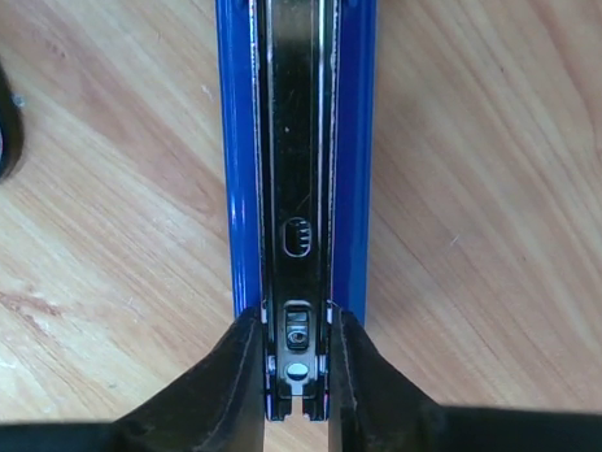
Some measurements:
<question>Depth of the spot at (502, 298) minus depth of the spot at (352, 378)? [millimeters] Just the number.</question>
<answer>68</answer>
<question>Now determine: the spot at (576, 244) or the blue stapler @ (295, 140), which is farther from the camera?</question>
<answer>spot at (576, 244)</answer>
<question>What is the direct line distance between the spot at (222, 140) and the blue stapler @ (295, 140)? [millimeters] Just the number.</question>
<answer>28</answer>
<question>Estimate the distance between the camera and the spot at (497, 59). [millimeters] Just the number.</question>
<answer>129</answer>
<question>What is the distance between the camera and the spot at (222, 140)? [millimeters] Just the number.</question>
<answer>137</answer>
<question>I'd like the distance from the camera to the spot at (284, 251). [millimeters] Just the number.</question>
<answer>123</answer>
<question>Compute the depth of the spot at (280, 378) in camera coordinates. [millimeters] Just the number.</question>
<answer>131</answer>
